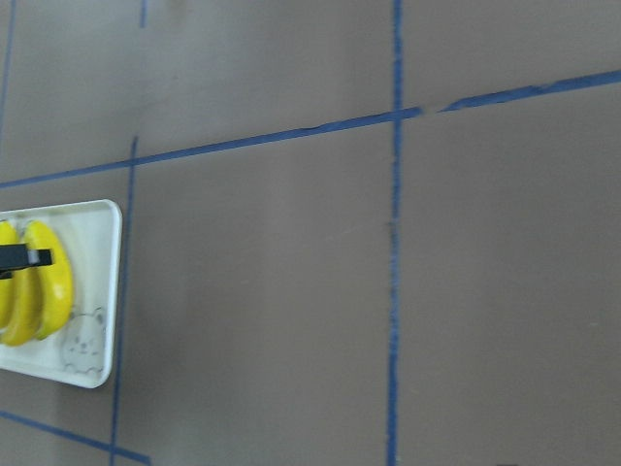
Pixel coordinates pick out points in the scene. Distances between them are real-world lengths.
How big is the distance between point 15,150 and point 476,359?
2.805 ft

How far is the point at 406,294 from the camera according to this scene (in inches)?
16.81

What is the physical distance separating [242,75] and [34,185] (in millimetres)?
466

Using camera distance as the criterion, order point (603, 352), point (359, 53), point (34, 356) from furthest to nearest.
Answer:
point (34, 356), point (359, 53), point (603, 352)

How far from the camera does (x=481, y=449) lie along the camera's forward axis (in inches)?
14.99

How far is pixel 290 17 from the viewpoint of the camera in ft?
1.737

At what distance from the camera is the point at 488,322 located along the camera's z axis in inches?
15.28

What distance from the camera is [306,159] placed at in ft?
1.636

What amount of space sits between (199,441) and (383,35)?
0.505 metres

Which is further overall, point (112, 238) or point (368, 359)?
point (112, 238)

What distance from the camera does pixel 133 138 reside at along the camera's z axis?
654 mm

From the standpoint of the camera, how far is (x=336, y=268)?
0.467m

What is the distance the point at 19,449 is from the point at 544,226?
0.832m

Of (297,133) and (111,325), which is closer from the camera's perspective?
(297,133)

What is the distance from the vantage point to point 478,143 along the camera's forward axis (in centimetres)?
40.7

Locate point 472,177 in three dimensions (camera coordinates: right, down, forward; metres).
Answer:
(0.145, -0.049, 0.407)

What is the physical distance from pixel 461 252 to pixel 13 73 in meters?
0.903

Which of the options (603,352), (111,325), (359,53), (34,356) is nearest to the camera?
(603,352)

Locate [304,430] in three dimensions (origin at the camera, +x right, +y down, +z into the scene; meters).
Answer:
(-0.008, 0.207, 0.467)

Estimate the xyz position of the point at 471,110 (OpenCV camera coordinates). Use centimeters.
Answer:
(14.7, -11.2, 41.3)

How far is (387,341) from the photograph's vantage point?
16.98 inches

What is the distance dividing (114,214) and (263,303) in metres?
0.287

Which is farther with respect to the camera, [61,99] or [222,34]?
[61,99]
